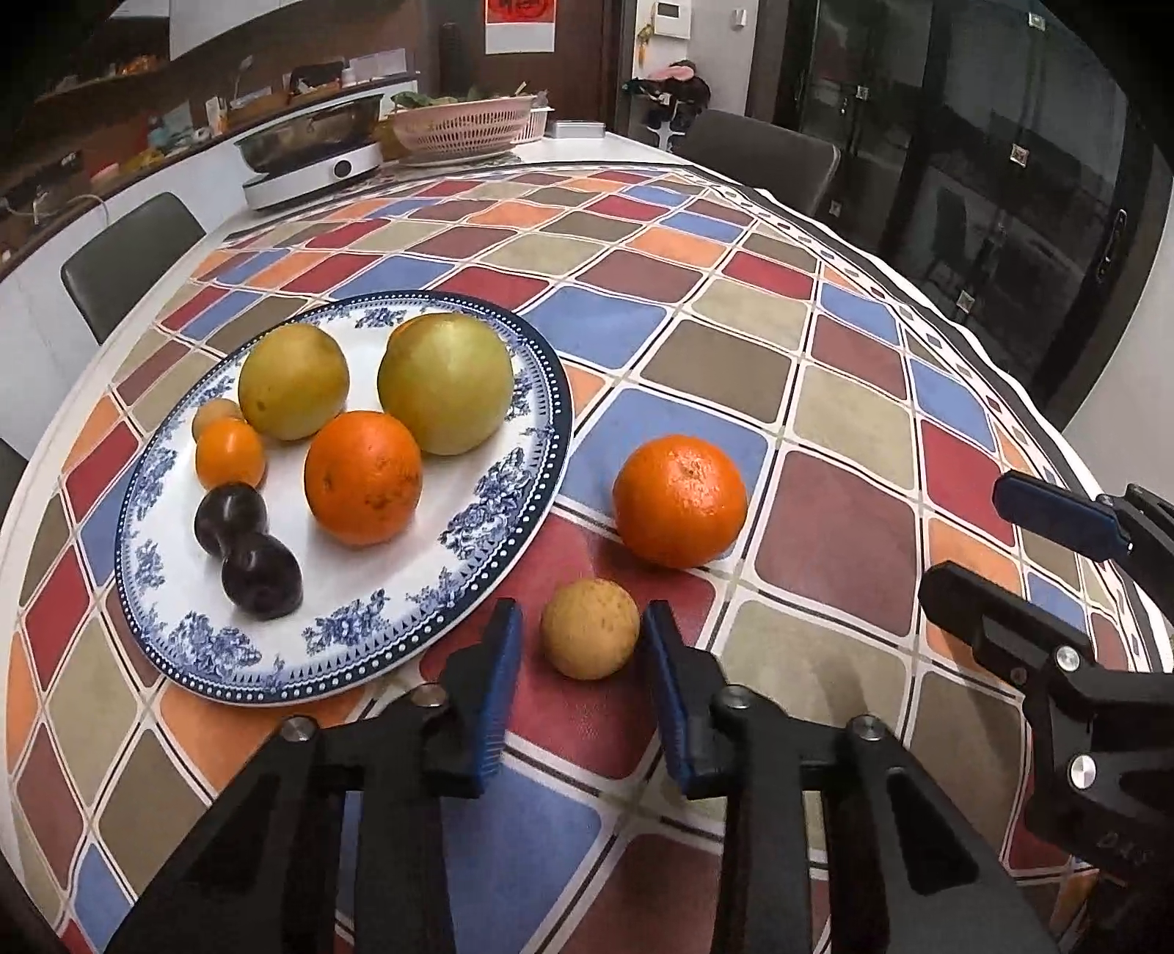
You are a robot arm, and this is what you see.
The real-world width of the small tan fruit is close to 26 millimetres.
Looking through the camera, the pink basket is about 466 millimetres away.
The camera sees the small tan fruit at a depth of 108 millimetres.
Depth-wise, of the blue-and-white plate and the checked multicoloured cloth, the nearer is the blue-and-white plate.
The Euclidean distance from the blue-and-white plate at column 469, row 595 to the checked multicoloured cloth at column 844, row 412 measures 193 millimetres.
